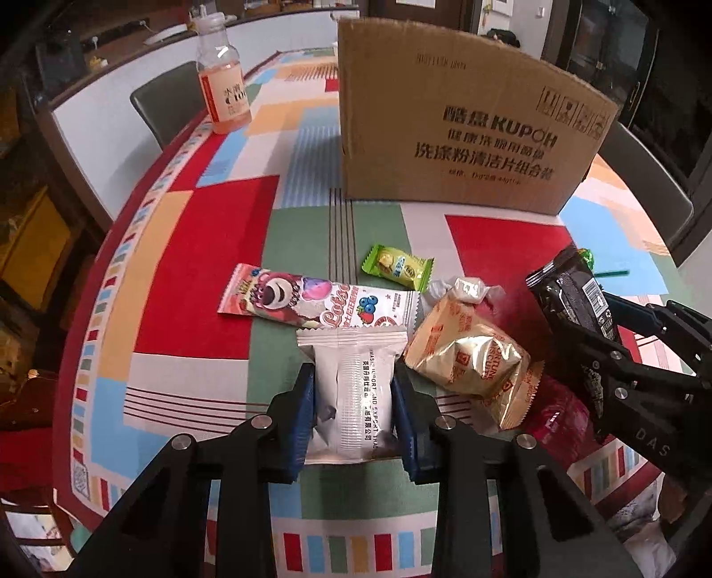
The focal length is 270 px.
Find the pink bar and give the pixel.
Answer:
(311,300)

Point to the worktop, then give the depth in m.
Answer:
[187, 284], 0.181 m

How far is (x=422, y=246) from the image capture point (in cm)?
19.9

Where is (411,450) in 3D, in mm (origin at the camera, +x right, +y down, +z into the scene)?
(17, 43, 70)

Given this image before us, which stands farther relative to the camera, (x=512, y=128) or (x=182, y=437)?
(x=512, y=128)

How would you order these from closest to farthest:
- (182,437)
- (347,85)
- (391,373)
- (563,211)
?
(182,437), (391,373), (347,85), (563,211)

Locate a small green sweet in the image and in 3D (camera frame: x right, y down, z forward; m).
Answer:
(395, 265), at (0.027, -0.023, 0.172)

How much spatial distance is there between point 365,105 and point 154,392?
0.233 metres

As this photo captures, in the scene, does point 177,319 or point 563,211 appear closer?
point 177,319

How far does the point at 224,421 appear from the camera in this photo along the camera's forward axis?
0.136 m

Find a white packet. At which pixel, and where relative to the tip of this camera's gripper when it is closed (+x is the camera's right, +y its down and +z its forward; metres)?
(351, 391), offset (0.000, -0.001, -0.030)

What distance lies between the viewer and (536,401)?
125 millimetres

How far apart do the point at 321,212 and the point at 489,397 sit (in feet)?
0.597

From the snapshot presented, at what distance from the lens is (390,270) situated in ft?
0.566

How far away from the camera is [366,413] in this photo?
0.096m

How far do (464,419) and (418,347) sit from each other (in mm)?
54

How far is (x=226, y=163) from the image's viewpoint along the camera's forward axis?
0.263 metres

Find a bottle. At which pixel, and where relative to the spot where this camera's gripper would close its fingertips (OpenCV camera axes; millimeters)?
(224, 89), offset (-172, -321, 123)

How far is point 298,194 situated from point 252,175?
0.224 ft

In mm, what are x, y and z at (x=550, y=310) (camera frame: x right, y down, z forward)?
(115, 5, 130)

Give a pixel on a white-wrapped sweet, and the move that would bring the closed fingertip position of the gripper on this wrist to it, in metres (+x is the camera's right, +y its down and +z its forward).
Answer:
[467,289], offset (0.076, -0.043, 0.039)

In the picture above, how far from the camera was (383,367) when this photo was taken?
0.347ft

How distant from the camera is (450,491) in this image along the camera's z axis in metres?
0.049
